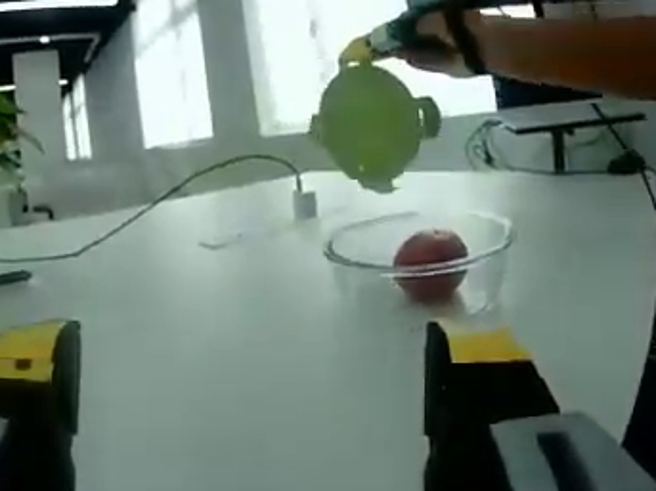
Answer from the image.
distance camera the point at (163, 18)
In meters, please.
Approximately 3.017m.
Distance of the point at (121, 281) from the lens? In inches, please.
Approximately 18.6in.
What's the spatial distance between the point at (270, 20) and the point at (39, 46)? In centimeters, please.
About 409.6cm.
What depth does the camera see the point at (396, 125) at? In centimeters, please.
50.3cm from the camera.
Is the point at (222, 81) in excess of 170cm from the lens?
Yes.
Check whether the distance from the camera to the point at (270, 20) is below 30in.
No.
